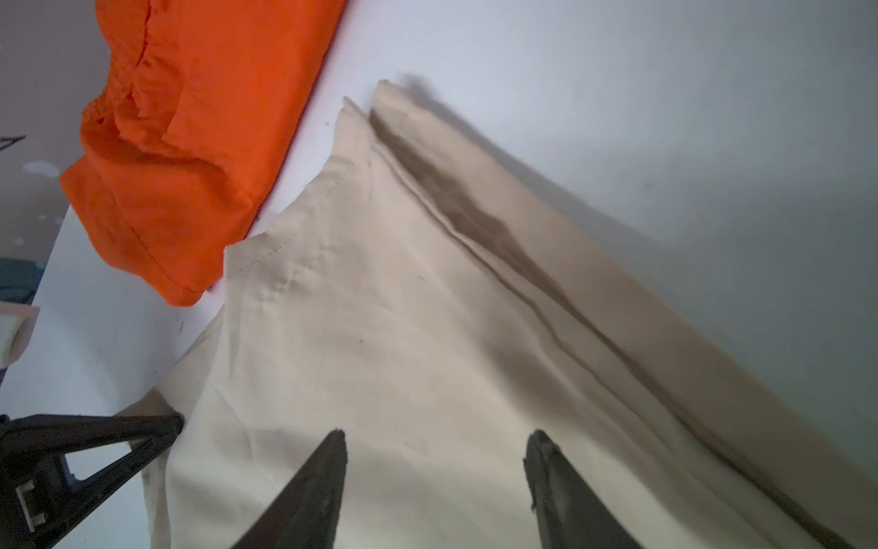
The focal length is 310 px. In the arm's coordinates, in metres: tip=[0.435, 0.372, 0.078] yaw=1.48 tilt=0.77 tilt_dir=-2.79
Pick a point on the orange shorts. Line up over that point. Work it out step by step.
Orange shorts: pixel (190, 142)
Spot straight below the gripper: (484, 406)
Gap right in the picture ≈ -0.237 m
Gap up in the picture ≈ 0.182 m
Picture right, in the arm's axes = (cos(yaw), sin(yaw)) = (cos(1.48), sin(1.48)) = (0.091, 0.996)
Picture up, in the arm's axes = (-sin(yaw), cos(yaw)) = (-0.996, 0.091)
Move = gap right · picture right + gap up · picture up = -0.237 · (0.091, 0.996) + 0.182 · (-0.996, 0.091) = (-0.203, -0.219) m
Target = tip + move = (0.435, 0.372) + (-0.203, -0.219) = (0.232, 0.153) m
Length of the move = √((-0.203)² + (-0.219)²) = 0.299 m
Already lined up (within 0.02 m)? 0.299 ≥ 0.02, so no
